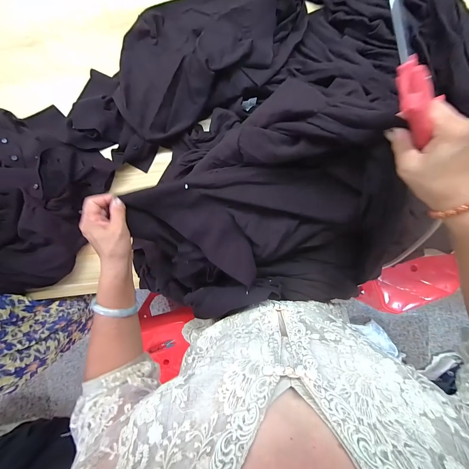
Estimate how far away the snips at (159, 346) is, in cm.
86.8
